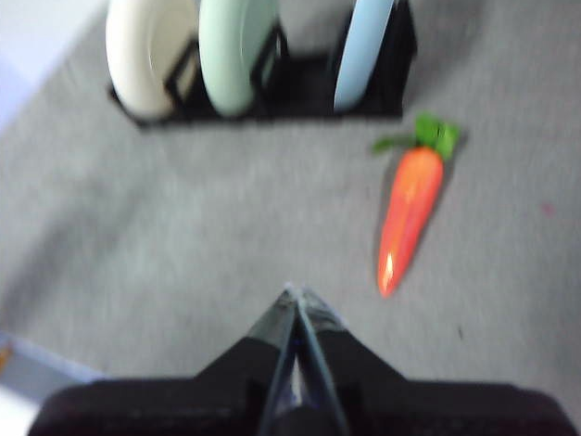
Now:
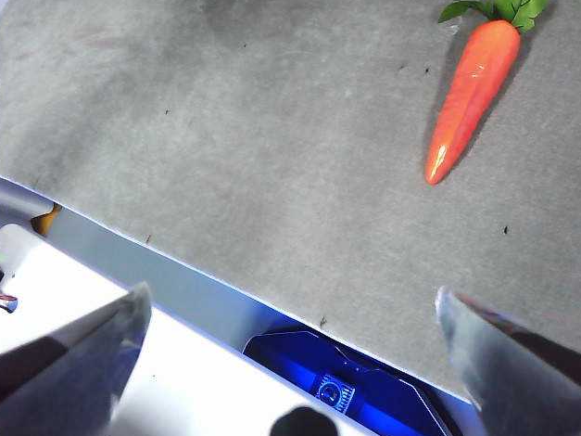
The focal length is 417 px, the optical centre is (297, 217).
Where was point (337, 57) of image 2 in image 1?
[288, 187]
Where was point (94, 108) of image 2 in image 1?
[55, 248]
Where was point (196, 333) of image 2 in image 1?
out of view
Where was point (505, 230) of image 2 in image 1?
[459, 333]
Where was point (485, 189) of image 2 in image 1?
[435, 296]
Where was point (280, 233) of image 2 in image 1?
hidden
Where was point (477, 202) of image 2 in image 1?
[431, 310]
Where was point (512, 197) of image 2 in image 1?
[461, 301]
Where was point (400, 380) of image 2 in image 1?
out of view
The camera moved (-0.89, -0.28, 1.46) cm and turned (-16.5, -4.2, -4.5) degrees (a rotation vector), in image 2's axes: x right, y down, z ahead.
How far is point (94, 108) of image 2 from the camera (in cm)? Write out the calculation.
Same point in image 1: (55, 248)
Lens distortion: small
Corrected for the turn = (55, 248) rotated by (16.5, 4.2, 4.5) degrees = (92, 110)
Disparity in x = 92 - 94 = -2 px, too small to triangulate
Depth ~ 55.3 cm
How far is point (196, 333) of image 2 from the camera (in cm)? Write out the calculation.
Same point in image 1: out of view, so can't triangulate
Depth ~ 39.6 cm
